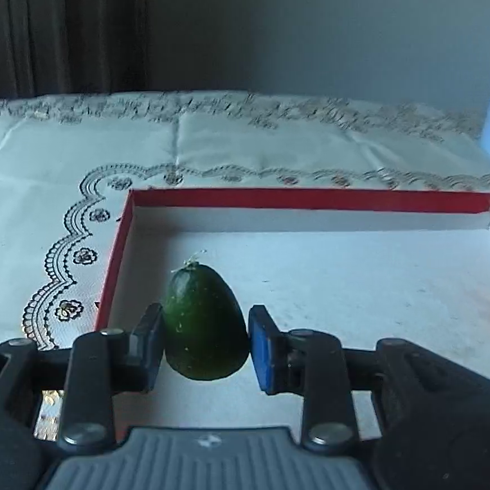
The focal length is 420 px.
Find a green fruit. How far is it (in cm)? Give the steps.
Location: (206, 343)
Edge pixels: (164, 322), (242, 318)
Span in pixels = √((242 - 164)² + (322 - 318)²) = 78 px
Physical span ≈ 2.6 cm
Distance = focal length × physical span / span in pixels = 420 × 2.6 / 78 = 14.0 cm
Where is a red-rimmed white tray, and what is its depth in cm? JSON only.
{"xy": [362, 267], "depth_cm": 27.2}
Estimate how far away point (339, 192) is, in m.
0.298
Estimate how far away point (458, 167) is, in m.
0.428
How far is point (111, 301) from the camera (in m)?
0.216
